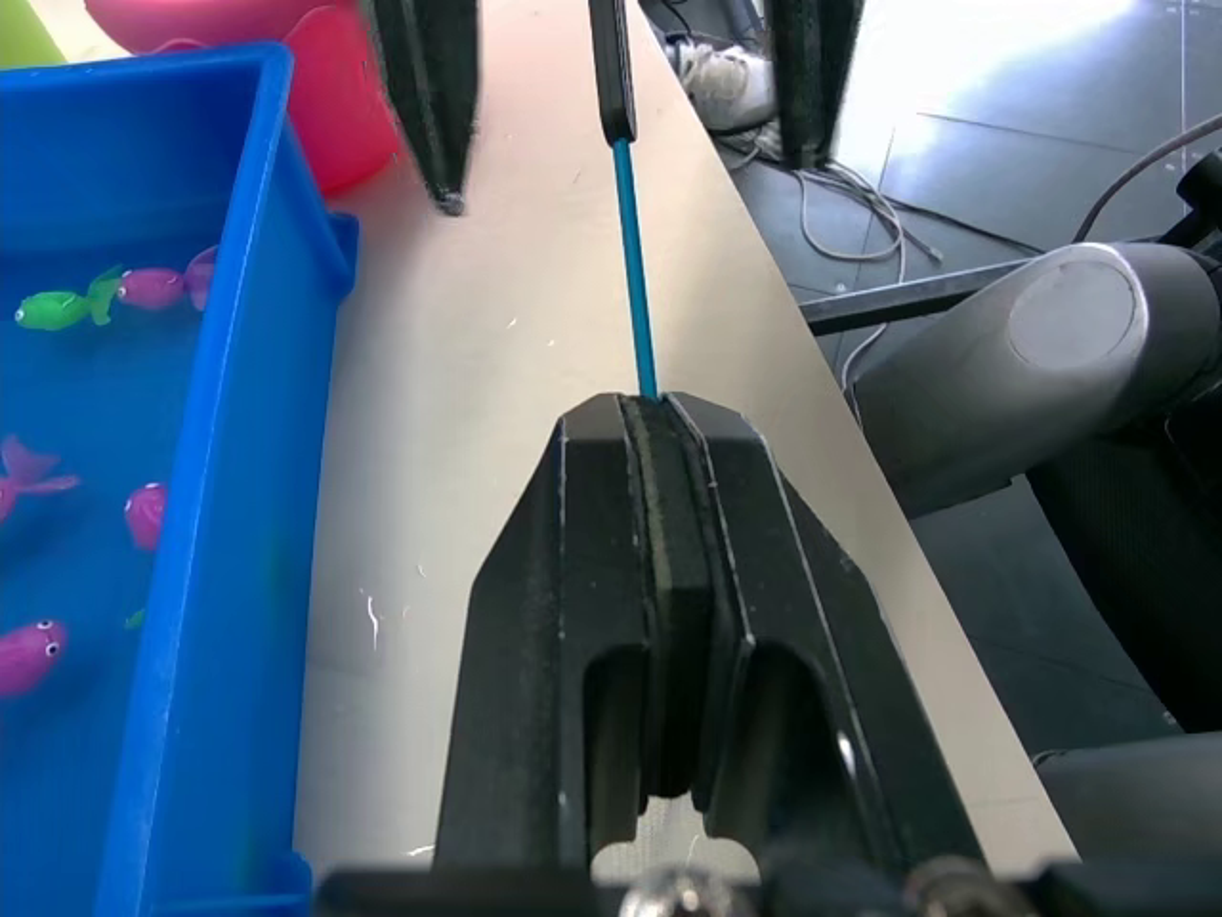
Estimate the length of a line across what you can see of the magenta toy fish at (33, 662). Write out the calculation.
True span ≈ 1.7 cm
Opposite edges: (33, 625), (33, 686)
Apparent span = 686 - 625 = 61 px
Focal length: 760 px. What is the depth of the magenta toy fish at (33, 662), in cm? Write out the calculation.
Depth = focal length · true span / apparent span = 760 · 1.7 / 61 = 21.2 cm
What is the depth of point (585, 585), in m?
0.060
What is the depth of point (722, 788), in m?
0.065
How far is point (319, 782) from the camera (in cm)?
20.5
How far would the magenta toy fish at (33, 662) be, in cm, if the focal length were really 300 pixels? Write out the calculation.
Depth = focal length · true span / apparent span = 300 · 1.7 / 61 = 8.4 cm
